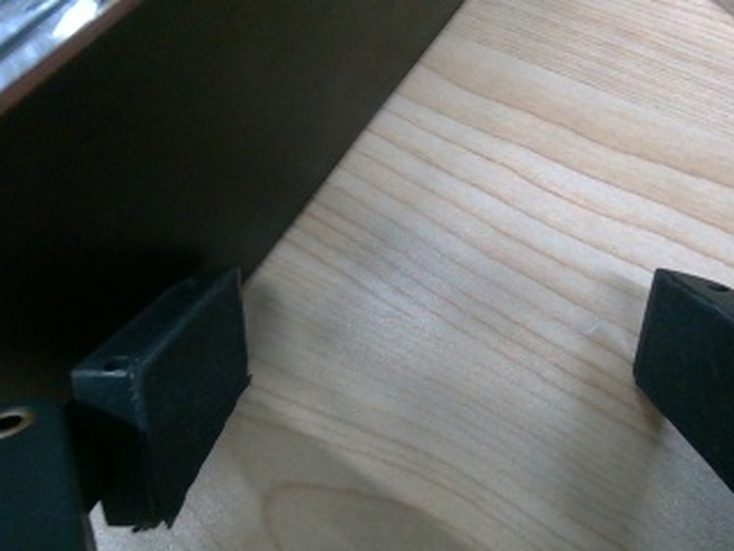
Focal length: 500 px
Of pixel (35, 83) and pixel (556, 405), the camera is farther from pixel (556, 405).
Of pixel (567, 283) and pixel (514, 125), the camera is farther from pixel (514, 125).
Of pixel (565, 180) and pixel (730, 322), the camera is farther from pixel (565, 180).
The distance of pixel (730, 322) from pixel (35, 83) is about nine centimetres.
The camera is separated from pixel (81, 216) by seven centimetres.
The segment joining pixel (567, 283) and pixel (565, 180) has a length of three centimetres.
Going straight from pixel (514, 125) to pixel (556, 405) covers seven centimetres.
